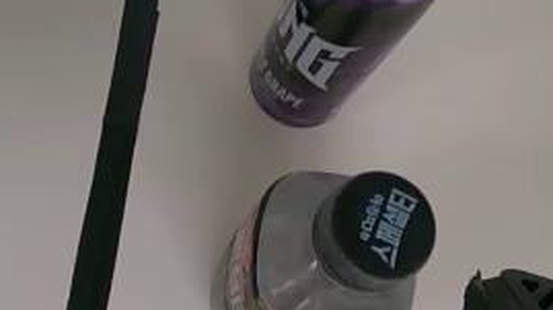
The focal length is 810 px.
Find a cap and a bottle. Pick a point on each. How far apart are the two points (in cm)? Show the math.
Cap: at (377, 224), depth ≈ 27.3 cm
Bottle: at (321, 261), depth ≈ 27.9 cm
Gap in the image plane ≈ 2.2 cm
Depth gap = 27.9 - 27.3 = 0.6 cm
Straight-line distance = √(gap in the image plane² + depth gap²) = √(2.2² + 0.6²) = 2.3 cm
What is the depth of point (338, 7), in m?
0.34
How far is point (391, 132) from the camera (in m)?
0.47
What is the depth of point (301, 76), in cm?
40.0
